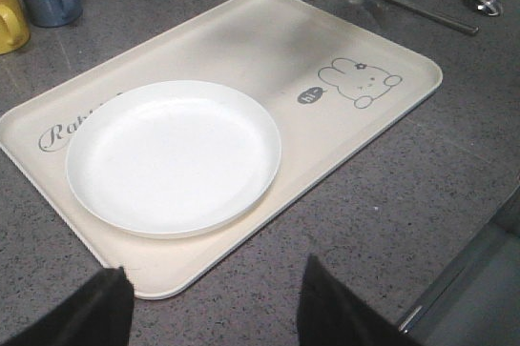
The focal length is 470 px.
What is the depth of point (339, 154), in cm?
40.9
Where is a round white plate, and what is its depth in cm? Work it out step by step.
Pixel: (173, 157)
Endpoints: (67, 168), (281, 149)
Size in pixels = sqrt((281 - 67)**2 + (168 - 149)**2) = 215 px
Real size ~ 18.1 cm
Depth = focal length * real size / size in pixels = 470 * 18.1 / 215 = 39.6 cm
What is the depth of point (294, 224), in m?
0.37
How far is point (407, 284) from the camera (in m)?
0.33
